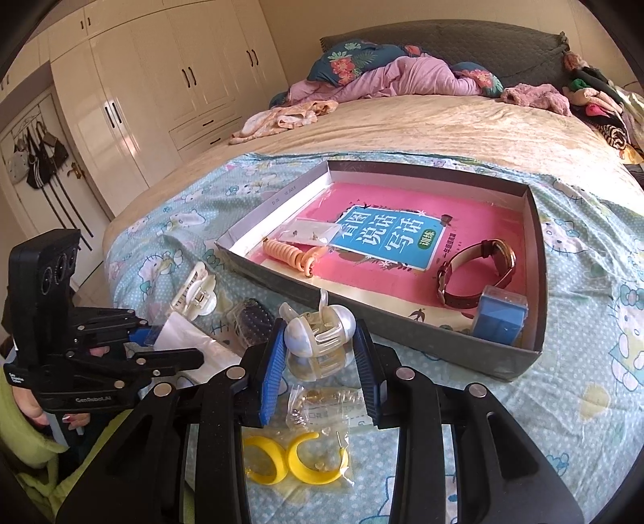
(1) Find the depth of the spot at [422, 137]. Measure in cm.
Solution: Approximately 47.6 cm
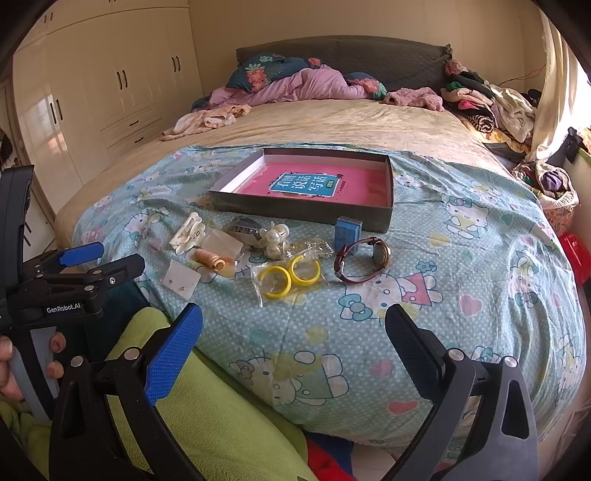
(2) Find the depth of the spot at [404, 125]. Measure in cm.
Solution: Approximately 77.3 cm
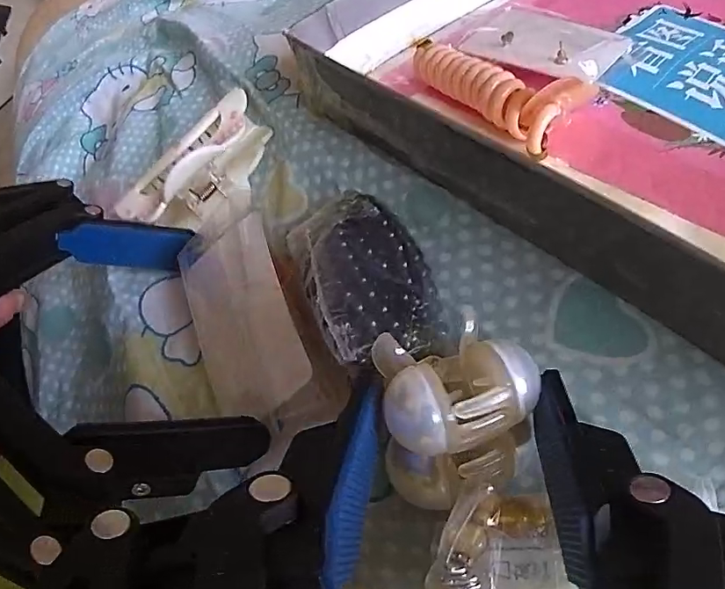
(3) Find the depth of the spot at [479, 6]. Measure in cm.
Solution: Approximately 24.3 cm
